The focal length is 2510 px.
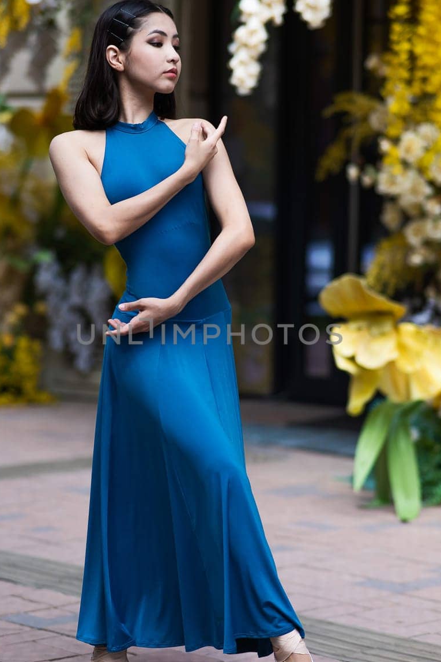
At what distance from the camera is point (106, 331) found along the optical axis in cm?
665

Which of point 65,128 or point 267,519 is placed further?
point 65,128

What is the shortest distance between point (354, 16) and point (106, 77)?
32.4 ft

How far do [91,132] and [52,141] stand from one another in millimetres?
228

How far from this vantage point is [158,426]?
21.2 ft

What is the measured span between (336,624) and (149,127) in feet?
6.74

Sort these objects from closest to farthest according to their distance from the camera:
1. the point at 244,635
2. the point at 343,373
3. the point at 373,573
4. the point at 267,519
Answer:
1. the point at 244,635
2. the point at 373,573
3. the point at 267,519
4. the point at 343,373

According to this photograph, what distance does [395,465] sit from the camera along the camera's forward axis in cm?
1102

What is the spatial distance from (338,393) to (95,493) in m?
10.4

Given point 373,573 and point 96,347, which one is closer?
point 373,573

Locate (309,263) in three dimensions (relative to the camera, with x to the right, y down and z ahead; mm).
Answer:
(615, -467, 17402)

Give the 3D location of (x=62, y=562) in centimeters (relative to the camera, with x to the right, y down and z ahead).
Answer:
(-60, 88, 954)

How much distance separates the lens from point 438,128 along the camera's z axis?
12531 millimetres

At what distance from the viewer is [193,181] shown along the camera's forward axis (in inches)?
259

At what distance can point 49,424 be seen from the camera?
16020 mm

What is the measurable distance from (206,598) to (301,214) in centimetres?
1105

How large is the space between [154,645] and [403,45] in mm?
6457

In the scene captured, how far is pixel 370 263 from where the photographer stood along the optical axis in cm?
1507

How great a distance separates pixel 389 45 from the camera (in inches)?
628

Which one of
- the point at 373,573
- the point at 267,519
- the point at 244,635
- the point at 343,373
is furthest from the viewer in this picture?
the point at 343,373

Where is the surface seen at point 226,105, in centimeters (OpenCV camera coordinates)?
(4, -160, 1787)

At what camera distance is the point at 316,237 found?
17260 mm
